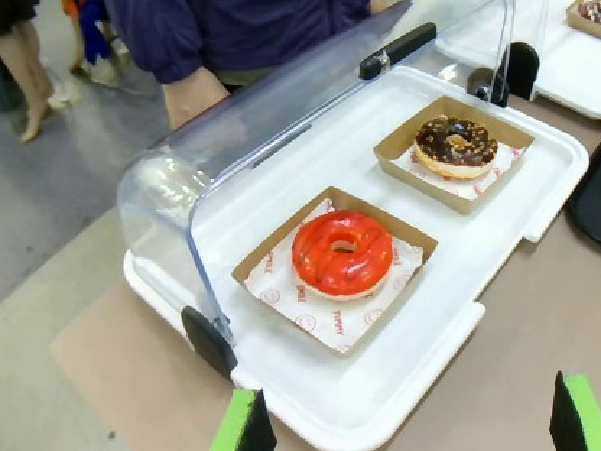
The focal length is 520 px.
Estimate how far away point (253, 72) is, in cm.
71.8
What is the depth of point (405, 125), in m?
0.586
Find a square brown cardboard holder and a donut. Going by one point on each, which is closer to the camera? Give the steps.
Square brown cardboard holder: pixel (392, 148), depth ≈ 57.4 cm
Donut: pixel (344, 249), depth ≈ 47.1 cm
Depths: 47.1 < 57.4
Answer: donut
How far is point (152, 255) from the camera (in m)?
0.401
